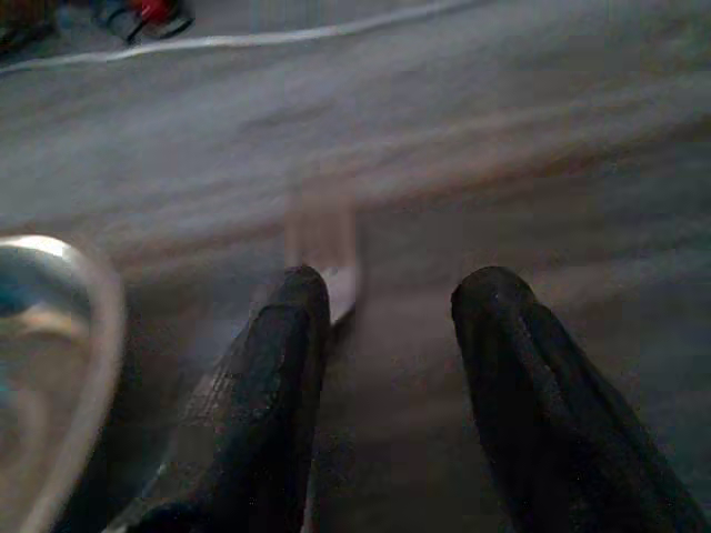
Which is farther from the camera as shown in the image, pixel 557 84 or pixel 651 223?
pixel 557 84

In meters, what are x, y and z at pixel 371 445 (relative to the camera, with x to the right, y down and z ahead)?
(0.003, 0.040, 0.096)

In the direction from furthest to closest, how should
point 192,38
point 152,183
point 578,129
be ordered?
1. point 192,38
2. point 152,183
3. point 578,129

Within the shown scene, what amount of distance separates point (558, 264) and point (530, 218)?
0.062ft

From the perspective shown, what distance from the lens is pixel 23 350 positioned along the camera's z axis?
0.132m

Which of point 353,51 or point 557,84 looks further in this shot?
point 353,51

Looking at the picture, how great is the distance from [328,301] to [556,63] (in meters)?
0.131

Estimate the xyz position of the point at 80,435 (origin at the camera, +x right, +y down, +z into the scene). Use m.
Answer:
(-0.054, 0.034, 0.086)

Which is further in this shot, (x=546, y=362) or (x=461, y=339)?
(x=461, y=339)

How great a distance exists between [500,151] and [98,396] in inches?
5.18

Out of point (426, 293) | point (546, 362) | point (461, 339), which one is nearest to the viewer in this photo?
point (546, 362)

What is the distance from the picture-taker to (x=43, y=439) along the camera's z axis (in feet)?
0.362

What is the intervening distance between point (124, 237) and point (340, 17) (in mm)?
171

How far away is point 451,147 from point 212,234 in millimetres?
89

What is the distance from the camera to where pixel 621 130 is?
0.455ft

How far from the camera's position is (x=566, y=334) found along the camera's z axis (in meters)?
0.074

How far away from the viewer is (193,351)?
124mm

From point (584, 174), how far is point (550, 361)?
3.40 inches

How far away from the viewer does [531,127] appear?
0.151 meters

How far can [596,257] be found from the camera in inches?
4.44

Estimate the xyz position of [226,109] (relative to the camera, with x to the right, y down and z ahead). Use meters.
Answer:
(-0.064, -0.074, 0.220)

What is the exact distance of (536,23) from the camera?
191 millimetres

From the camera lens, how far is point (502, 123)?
0.156 m
